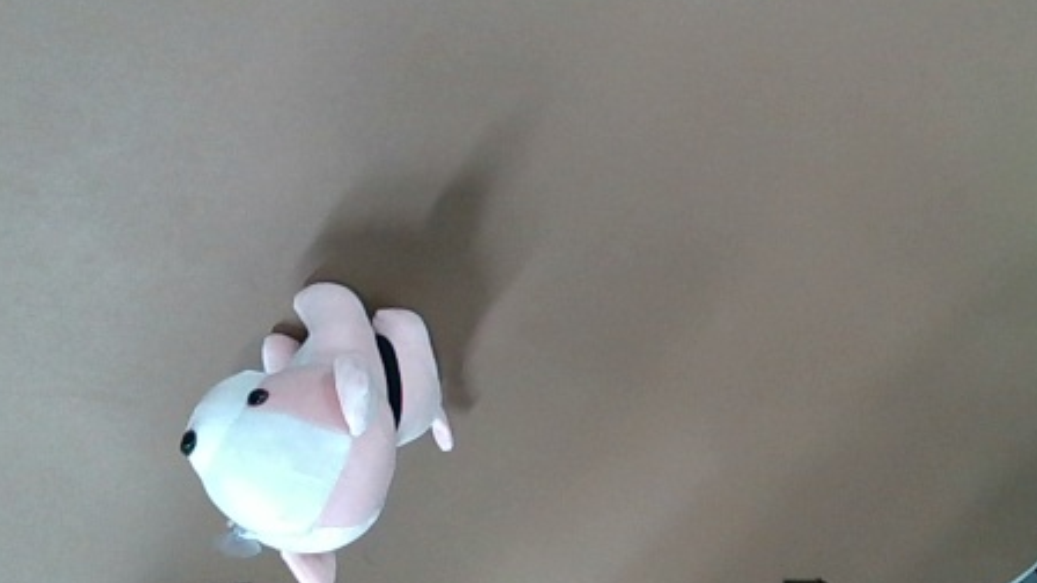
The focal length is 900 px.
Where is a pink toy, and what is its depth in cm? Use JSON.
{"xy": [290, 445], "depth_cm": 46.0}
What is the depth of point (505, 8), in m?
0.513
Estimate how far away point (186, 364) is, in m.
0.595
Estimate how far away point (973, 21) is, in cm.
55.5
